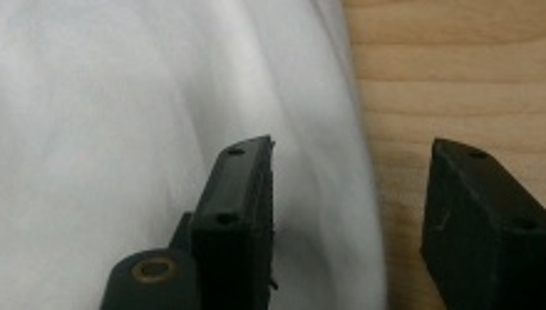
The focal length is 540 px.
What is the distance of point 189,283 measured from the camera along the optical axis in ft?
0.225

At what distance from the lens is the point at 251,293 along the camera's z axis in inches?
3.01

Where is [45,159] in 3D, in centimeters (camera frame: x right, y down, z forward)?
(-5.7, 0.1, 13.9)

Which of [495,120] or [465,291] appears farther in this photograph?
[495,120]

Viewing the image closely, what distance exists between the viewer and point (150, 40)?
0.150 meters

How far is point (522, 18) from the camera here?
146mm

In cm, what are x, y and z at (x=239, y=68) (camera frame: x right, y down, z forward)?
(-0.9, -2.3, 14.5)

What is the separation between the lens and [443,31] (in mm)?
147

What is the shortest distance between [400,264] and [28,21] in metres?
0.125

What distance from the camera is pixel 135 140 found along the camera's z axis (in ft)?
0.453

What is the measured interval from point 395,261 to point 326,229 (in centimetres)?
1.8

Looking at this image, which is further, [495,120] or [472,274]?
[495,120]

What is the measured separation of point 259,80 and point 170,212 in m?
0.044

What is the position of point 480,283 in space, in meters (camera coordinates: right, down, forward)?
(0.030, 0.018, 0.076)

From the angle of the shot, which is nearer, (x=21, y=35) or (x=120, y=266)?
(x=120, y=266)

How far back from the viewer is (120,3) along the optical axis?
15.7cm

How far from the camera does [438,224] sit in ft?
0.305

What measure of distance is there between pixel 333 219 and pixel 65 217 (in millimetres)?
64

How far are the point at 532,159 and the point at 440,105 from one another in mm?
26

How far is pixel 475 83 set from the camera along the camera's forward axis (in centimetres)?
14.1

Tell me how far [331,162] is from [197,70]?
0.147 ft
